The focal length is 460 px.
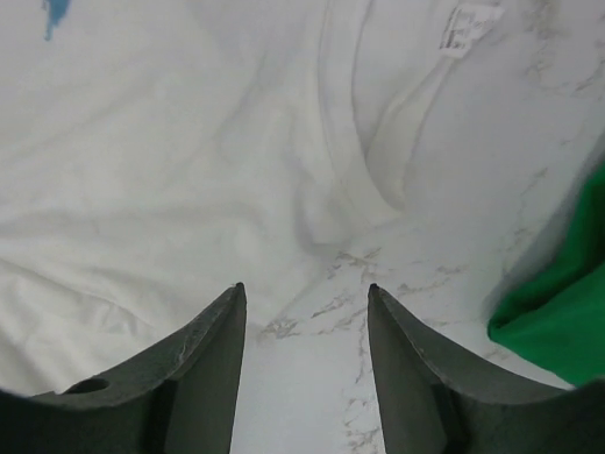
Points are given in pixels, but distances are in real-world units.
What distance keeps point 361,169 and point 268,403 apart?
0.146 meters

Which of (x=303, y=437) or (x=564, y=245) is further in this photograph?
(x=303, y=437)

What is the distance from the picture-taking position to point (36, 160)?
8.40 inches

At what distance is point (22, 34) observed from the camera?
200 millimetres

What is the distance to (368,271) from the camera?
0.251 metres

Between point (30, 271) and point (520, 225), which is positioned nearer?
point (30, 271)

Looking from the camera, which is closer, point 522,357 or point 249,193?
point 249,193

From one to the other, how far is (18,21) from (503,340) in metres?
0.283

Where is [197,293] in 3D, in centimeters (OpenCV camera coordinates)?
(-5.5, 3.5, 23.9)

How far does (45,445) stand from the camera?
44 millimetres

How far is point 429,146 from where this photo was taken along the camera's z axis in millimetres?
236

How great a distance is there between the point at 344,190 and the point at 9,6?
169mm

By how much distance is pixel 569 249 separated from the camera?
24.2 centimetres

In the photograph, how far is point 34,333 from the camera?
236 mm

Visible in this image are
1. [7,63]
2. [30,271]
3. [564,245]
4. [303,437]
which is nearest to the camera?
[7,63]

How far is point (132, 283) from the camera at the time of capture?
0.233 metres

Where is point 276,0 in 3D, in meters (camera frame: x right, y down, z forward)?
(-0.012, -0.103, 0.209)

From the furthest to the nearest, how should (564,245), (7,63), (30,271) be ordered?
1. (564,245)
2. (30,271)
3. (7,63)

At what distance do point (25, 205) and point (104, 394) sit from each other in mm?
184

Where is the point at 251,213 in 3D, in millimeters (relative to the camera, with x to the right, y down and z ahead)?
(-26, -7, 232)

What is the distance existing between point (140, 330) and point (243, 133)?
117 mm

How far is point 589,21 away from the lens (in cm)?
23.0

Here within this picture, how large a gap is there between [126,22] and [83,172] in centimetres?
7.1
